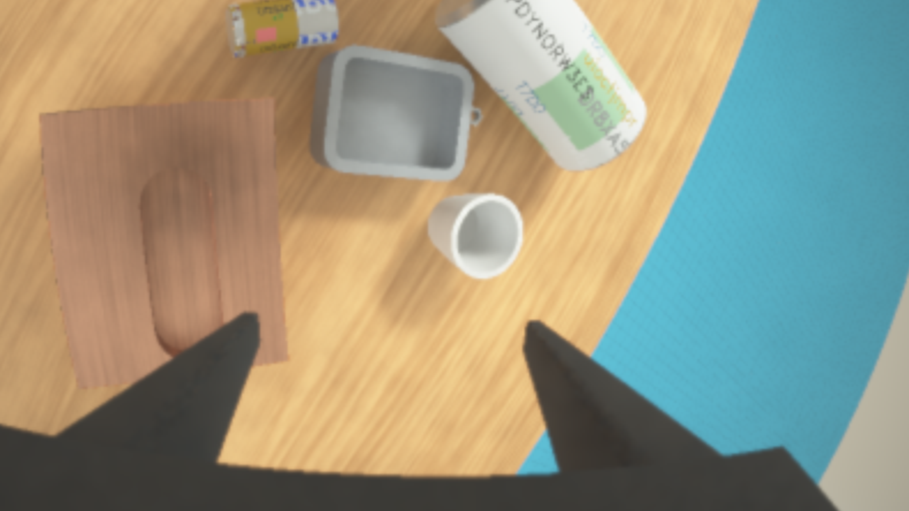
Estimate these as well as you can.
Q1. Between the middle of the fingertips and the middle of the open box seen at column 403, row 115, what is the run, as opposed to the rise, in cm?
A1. around 8 centimetres

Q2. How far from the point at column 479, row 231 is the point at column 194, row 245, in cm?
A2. around 17 centimetres

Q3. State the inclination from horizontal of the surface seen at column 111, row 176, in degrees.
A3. around 0°

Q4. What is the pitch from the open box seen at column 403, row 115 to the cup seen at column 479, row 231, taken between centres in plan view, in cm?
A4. around 8 centimetres

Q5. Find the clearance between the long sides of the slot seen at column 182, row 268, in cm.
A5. around 3 centimetres

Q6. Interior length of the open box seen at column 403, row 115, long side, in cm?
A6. around 7 centimetres

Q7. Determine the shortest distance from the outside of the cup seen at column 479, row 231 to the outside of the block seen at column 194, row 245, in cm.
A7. around 9 centimetres

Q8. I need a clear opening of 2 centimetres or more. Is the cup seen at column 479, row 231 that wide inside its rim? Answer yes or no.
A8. yes

